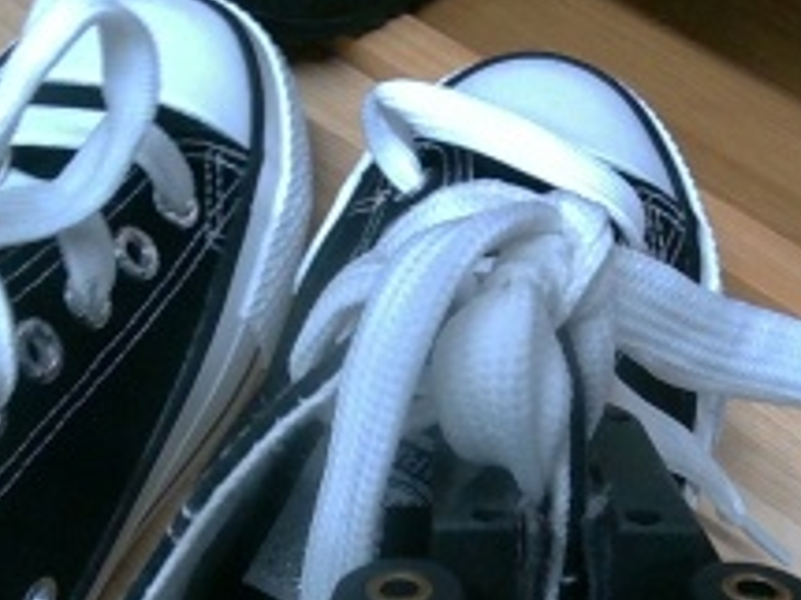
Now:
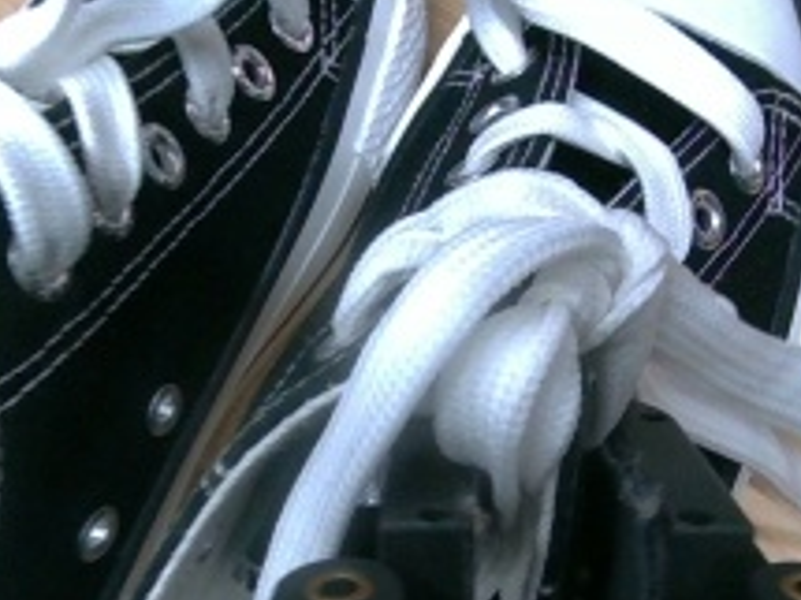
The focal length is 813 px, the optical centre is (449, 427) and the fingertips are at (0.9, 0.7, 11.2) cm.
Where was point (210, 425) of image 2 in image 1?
out of view
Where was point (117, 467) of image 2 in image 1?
out of view
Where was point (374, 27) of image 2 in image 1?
[258, 199]
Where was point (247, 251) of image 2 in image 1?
[129, 430]
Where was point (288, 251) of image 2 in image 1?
[173, 421]
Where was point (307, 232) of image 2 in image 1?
[193, 399]
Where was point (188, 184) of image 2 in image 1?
[65, 375]
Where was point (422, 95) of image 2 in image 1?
[314, 249]
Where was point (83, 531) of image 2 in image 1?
out of view
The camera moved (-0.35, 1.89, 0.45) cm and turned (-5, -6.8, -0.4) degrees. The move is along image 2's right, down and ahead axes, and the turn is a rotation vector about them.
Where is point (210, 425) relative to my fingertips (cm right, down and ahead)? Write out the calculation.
Same point in image 1: out of view, so can't triangulate
Depth by eye ≈ 14.4 cm
Right of the camera = (x − centre x) × depth ÷ focal length = (210 − 449) × 14.4 ÷ 813 = -4.2 cm
Down from the camera = (y − centre y) × depth ÷ focal length = (425 − 427) × 14.4 ÷ 813 = 0.0 cm
Offset = (right, down, depth) − fingertips = (-4.2, 0.0, 14.4) − (0.9, 0.7, 11.2) = (-5.1, -0.7, 3.2) cm
Between the fingers? no
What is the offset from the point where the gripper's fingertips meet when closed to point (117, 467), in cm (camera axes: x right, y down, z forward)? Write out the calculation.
Same point in image 1: out of view, so can't triangulate
Depth by eye ≈ 12.2 cm
Right of the camera = (x − centre x) × depth ÷ focal length = (117 − 449) × 12.2 ÷ 813 = -5.0 cm
Down from the camera = (y − centre y) × depth ÷ focal length = (467 − 427) × 12.2 ÷ 813 = 0.6 cm
Offset = (right, down, depth) − fingertips = (-5.0, 0.6, 12.2) − (0.9, 0.7, 11.2) = (-5.9, -0.1, 1.0) cm
Between the fingers? no
